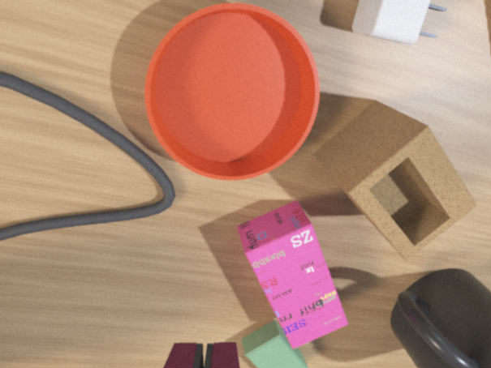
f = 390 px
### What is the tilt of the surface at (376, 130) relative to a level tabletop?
90°.

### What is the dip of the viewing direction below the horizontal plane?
63°.

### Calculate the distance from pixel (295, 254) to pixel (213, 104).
94 mm.

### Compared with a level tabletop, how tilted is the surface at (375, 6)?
90°.

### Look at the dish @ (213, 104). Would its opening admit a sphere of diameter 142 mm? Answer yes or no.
No.

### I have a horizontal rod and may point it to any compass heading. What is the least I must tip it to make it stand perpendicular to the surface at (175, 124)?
90°.

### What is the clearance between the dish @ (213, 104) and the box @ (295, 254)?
36 mm.

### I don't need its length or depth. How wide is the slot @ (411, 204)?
24 mm.

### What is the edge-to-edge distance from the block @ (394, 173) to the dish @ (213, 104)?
20 mm.

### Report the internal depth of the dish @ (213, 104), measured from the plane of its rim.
15 mm.

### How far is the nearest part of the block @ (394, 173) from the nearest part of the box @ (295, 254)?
26 mm.

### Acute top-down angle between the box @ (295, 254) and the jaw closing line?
68°.

